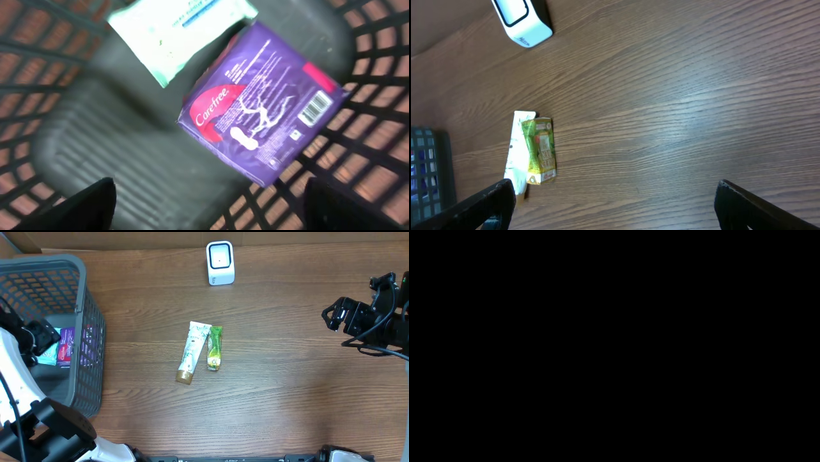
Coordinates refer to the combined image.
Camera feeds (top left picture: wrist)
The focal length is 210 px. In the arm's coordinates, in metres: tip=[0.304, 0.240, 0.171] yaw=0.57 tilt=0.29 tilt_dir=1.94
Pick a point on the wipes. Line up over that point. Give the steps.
Wipes: at (182, 29)
Where the gripper would land: (198, 134)
Offset right in the picture: about -0.016 m
Offset up in the picture: about 0.102 m
Picture right, in the arm's axes = (cos(yaw), sin(yaw)) = (cos(0.57), sin(0.57)) = (0.842, 0.540)
Picture up, in the arm's axes = (-sin(yaw), cos(yaw)) = (-0.540, 0.842)
Move = offset right * picture right + offset up * picture up = -0.016 * (0.842, 0.540) + 0.102 * (-0.540, 0.842) = (-0.069, 0.077) m
New position = tip + move = (0.304, 0.240) + (-0.069, 0.077) = (0.235, 0.317) m
Length of the move = sqrt((-0.069)^2 + 0.077^2) = 0.103 m
Lined up already (within 0.02 m)? 0.103 >= 0.02, so no
